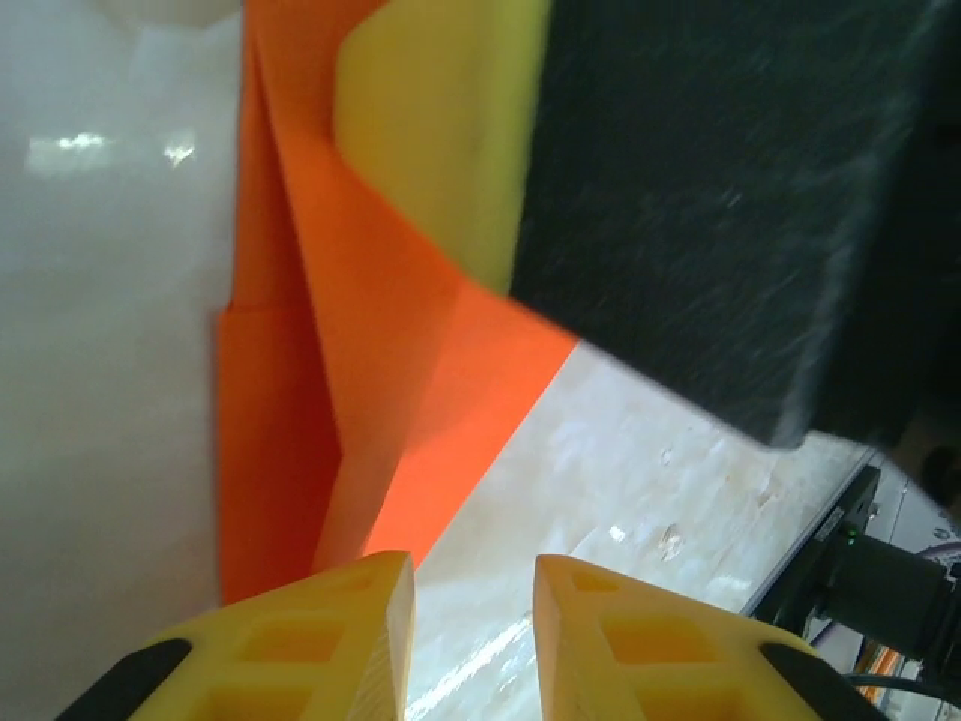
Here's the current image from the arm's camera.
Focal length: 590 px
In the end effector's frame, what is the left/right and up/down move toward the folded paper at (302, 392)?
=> left by 2.7 centimeters, up by 2.7 centimeters
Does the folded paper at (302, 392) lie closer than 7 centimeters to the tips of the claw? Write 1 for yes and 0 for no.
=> 1
